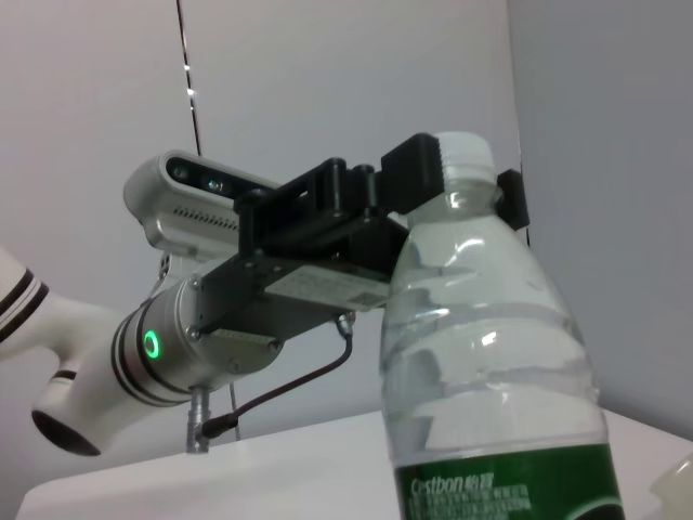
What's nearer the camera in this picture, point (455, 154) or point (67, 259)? Point (455, 154)
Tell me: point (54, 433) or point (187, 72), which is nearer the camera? Point (54, 433)
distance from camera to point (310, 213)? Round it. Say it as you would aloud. Nineteen centimetres
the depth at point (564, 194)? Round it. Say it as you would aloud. Seventy-six centimetres
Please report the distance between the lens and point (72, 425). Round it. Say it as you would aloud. Thirty-eight centimetres
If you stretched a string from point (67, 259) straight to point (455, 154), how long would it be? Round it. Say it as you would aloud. Fifty-nine centimetres
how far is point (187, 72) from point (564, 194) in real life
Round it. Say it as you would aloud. Forty-four centimetres
